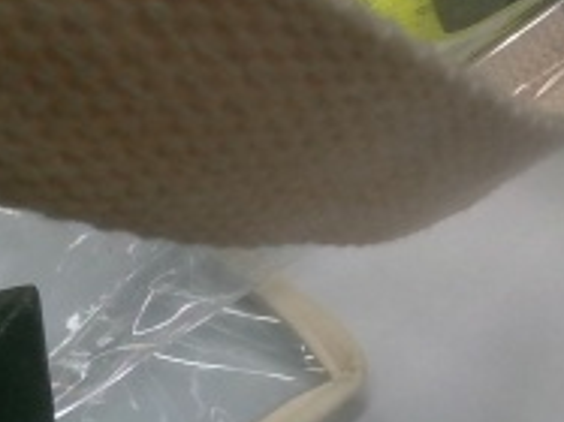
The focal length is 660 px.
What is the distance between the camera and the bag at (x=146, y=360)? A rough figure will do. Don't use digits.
one hundred sixty-five millimetres
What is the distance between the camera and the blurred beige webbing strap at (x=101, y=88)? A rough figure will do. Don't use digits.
forty-three millimetres
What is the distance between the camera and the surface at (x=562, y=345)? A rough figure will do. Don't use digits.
one hundred ninety-nine millimetres
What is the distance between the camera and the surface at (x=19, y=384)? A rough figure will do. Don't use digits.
seventy-seven millimetres
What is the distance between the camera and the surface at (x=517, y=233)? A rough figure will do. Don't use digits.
two hundred forty-one millimetres
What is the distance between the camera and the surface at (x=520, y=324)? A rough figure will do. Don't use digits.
two hundred three millimetres
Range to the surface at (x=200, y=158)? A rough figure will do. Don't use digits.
forty-eight millimetres
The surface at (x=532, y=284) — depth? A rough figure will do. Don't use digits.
two hundred nineteen millimetres
